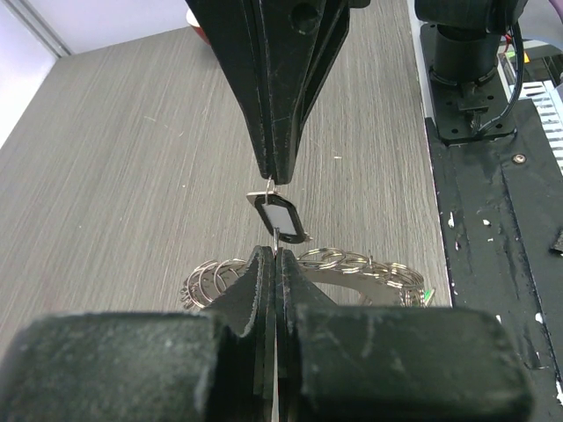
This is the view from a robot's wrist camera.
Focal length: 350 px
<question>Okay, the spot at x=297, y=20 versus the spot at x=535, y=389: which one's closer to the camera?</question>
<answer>The spot at x=297, y=20</answer>
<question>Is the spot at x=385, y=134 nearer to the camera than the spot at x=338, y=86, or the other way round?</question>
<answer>The spot at x=385, y=134</answer>
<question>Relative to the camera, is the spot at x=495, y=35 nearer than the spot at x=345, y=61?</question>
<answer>Yes</answer>
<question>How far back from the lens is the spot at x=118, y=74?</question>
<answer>62.4 cm</answer>
